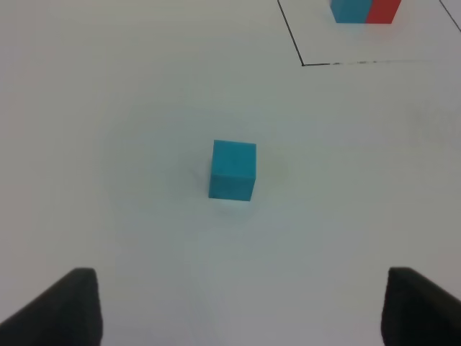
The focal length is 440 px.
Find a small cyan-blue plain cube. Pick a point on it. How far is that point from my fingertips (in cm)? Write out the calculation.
Where the fingertips would meet: at (246, 282), depth: about 12.4 cm
Small cyan-blue plain cube: at (233, 179), depth: about 36.5 cm
Forward = object depth - fingertip depth = 36.5 - 12.4 = 24.1 cm
Right of the fingertips: about -0.5 cm
Down from the fingertips: about -2.7 cm
Total distance = sqrt(forward^2 + right^2 + down^2) = sqrt(24.1^2 + (-0.5)^2 + (-2.7)^2) = 24.3 cm
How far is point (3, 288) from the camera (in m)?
0.325
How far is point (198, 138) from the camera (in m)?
0.430
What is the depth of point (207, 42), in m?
0.514
